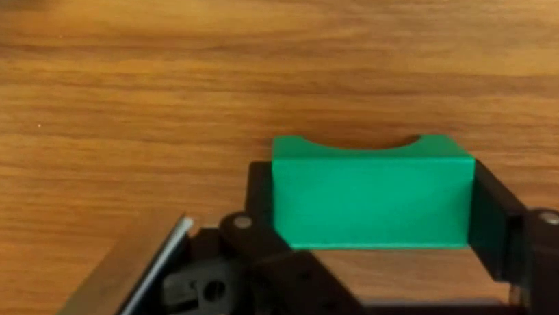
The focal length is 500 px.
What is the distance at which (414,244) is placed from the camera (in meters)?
0.162

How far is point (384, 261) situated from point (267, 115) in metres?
0.071

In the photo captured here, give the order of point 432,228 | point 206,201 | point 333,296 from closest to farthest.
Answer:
point 333,296, point 432,228, point 206,201

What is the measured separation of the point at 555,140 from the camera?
0.175 m

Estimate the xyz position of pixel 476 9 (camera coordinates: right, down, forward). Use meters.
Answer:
(0.067, -0.050, 0.167)

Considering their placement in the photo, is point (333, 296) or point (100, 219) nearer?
point (333, 296)

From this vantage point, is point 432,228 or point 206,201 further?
point 206,201

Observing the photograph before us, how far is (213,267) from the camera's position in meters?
0.115

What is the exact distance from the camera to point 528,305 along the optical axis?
0.087 meters

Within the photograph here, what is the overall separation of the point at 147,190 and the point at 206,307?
8.1 cm

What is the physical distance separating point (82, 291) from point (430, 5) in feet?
0.449

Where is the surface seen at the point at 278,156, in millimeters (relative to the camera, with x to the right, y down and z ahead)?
(0, 0, 160)

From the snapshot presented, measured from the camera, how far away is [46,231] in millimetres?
195

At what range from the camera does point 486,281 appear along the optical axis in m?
0.190

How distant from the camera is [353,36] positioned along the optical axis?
17.1cm

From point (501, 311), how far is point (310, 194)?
0.074m

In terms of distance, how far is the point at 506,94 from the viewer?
0.565 ft

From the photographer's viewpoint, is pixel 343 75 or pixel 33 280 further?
pixel 33 280

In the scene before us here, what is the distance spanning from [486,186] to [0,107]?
0.169 meters

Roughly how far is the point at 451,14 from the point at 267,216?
97 mm

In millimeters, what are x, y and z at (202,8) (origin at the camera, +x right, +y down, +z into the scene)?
(-27, -52, 172)

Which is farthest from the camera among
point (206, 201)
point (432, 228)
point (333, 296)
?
point (206, 201)

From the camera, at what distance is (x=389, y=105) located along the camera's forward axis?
175 mm
